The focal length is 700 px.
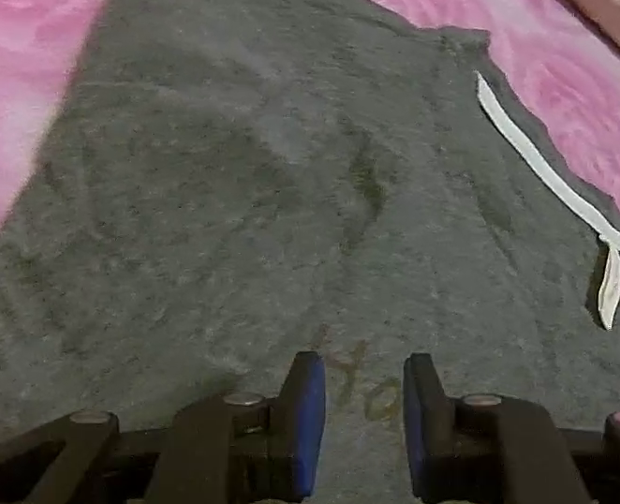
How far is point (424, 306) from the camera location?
0.792 feet

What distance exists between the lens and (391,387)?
0.736ft

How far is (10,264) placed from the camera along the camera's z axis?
176mm

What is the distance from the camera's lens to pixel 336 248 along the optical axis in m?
0.230

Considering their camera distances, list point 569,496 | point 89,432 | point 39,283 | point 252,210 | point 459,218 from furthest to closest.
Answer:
point 459,218
point 252,210
point 39,283
point 89,432
point 569,496

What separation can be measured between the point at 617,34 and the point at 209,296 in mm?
287

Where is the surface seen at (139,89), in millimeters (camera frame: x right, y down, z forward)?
(-54, -50, 208)

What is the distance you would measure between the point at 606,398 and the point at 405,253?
0.380 feet

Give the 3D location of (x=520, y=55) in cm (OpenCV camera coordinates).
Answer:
(10.2, -9.5, 31.7)

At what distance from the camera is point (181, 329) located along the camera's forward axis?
0.639ft

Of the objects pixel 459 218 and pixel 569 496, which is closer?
pixel 569 496

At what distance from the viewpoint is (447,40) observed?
28.1 cm

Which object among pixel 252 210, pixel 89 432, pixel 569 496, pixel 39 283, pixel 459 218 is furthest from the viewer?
pixel 459 218

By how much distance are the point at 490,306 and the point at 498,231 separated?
3.3 centimetres

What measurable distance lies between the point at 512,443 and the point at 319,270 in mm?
139

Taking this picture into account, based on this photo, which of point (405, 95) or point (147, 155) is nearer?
point (147, 155)

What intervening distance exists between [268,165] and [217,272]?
4.2cm

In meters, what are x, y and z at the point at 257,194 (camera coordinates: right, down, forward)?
(-0.017, -0.018, 0.220)

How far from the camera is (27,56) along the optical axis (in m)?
0.198

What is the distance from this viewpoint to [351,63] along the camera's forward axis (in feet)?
0.837

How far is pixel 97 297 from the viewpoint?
0.609 ft

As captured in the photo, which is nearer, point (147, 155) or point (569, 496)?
point (569, 496)
